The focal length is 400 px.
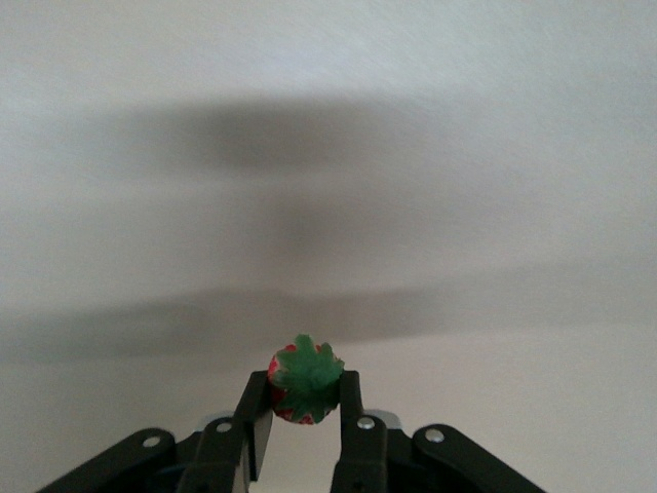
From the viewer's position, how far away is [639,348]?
21.2 centimetres

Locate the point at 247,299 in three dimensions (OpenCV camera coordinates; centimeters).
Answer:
(-4.3, 2.6, 20.4)

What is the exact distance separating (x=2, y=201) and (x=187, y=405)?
14.0 centimetres

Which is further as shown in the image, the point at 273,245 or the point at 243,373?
the point at 243,373

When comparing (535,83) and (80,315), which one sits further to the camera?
(80,315)

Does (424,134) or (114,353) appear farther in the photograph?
(114,353)

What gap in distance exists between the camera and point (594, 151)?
175mm

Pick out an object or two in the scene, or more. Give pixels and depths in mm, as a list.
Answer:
- strawberry (304,386): 141 mm

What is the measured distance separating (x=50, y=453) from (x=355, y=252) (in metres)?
0.226

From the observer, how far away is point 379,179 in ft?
0.595

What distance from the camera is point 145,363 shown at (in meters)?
0.218

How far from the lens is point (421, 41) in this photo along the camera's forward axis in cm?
16.0

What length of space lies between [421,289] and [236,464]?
0.129 metres

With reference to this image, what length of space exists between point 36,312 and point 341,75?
7.70 inches

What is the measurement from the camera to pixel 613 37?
158 mm

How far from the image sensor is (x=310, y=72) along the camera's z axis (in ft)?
0.542

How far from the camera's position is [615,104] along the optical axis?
0.167 metres

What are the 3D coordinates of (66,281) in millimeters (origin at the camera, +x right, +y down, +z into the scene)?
(-135, 17, 200)
